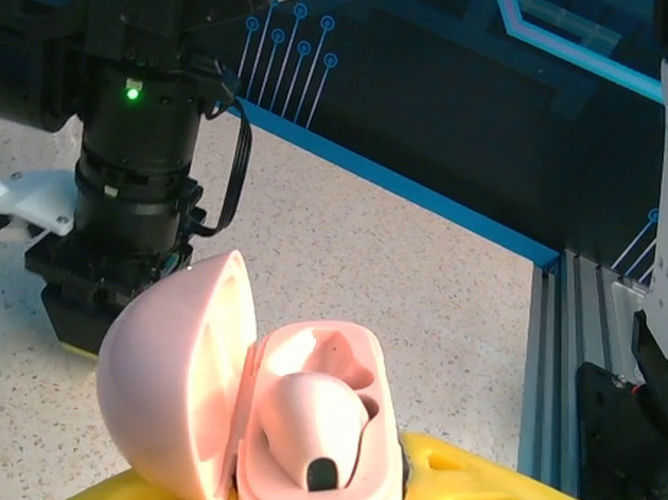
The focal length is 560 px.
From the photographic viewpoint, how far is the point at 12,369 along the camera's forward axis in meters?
0.342

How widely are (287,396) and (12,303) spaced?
0.381m

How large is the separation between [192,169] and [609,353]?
1.522 feet

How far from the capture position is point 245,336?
8.8cm

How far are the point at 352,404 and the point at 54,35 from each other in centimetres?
23.3

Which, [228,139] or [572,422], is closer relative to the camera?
[572,422]

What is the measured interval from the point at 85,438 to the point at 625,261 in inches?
24.96

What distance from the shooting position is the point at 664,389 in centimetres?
37.0

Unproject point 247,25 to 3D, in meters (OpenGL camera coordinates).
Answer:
(-0.110, 0.284, -0.709)

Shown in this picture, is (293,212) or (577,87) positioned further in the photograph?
(577,87)

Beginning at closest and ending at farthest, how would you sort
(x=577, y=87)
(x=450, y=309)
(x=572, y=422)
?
(x=572, y=422) < (x=450, y=309) < (x=577, y=87)

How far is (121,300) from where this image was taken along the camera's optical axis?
29.5cm

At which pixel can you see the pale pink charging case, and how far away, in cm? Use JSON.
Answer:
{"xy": [319, 499], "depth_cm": 6.1}

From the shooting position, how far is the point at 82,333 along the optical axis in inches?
12.63

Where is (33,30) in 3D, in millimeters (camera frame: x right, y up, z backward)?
(-127, 93, -233)

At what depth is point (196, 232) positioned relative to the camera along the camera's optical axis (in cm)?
35.1

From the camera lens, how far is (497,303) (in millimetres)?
573

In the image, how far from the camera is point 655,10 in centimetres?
27.7
